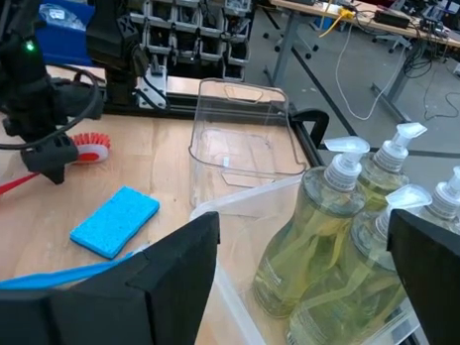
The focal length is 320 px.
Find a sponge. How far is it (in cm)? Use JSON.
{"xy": [104, 232], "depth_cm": 40.6}
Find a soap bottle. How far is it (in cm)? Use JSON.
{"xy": [300, 255], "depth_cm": 31.0}
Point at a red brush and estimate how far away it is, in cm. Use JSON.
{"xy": [91, 142], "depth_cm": 50.5}
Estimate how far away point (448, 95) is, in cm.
388.5
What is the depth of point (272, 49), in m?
3.54
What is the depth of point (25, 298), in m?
0.03
